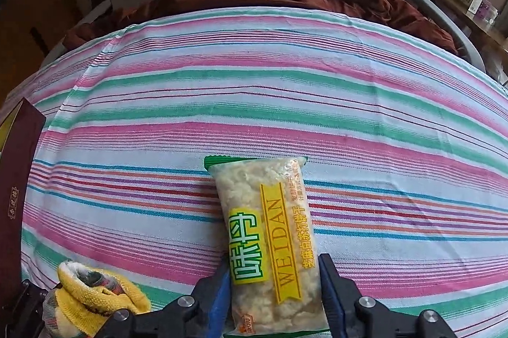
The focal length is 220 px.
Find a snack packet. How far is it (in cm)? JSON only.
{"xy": [263, 199], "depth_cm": 11.1}
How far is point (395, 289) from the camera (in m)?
0.117
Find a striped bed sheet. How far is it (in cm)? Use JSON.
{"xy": [437, 200], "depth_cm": 13.7}
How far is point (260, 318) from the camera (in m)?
0.095
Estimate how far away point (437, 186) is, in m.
0.140
